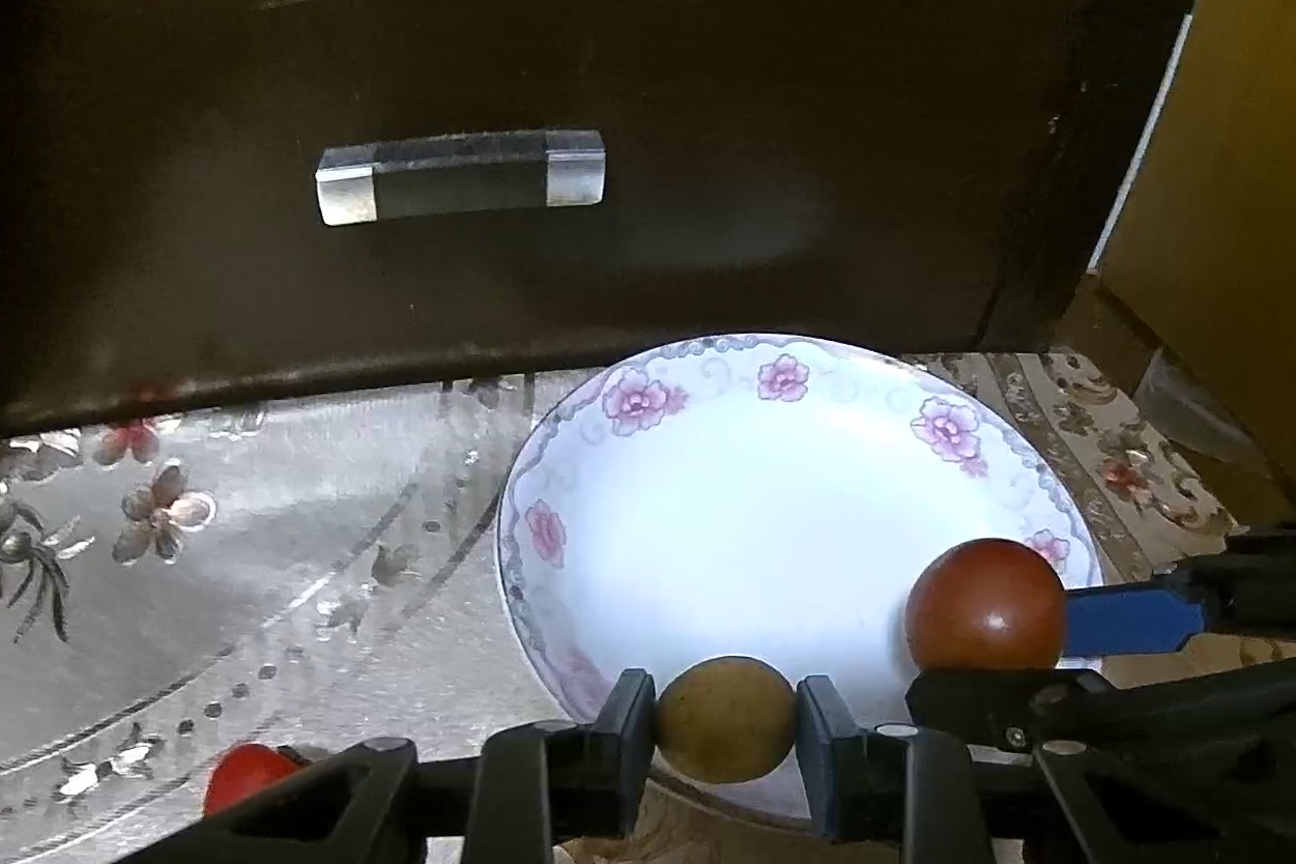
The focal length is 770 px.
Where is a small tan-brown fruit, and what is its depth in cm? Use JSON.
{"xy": [726, 718], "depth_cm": 13.9}
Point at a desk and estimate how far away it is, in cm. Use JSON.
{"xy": [151, 623], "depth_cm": 19.1}
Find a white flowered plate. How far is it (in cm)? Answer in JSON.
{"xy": [680, 405], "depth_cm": 26.3}
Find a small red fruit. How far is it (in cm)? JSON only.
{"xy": [241, 775], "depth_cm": 14.7}
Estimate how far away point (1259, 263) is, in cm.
60.7
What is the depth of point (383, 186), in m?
0.197
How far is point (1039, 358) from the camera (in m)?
0.340
